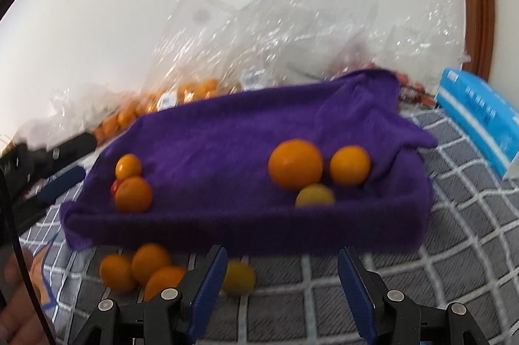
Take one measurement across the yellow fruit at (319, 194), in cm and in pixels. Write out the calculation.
Physical size ~ 2.5 cm
Edges: (297, 196), (333, 193)
Apparent size = sqrt((333 - 297)**2 + (196 - 193)**2) = 36 px
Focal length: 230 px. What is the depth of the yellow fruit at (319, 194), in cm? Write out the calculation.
Depth = focal length * physical size / apparent size = 230 * 2.5 / 36 = 16.0 cm
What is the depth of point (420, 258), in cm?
13.2
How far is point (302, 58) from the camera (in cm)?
27.9
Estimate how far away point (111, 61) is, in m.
0.345
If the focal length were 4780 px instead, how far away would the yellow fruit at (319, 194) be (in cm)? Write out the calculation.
Depth = focal length * physical size / apparent size = 4780 * 2.5 / 36 = 331.9 cm
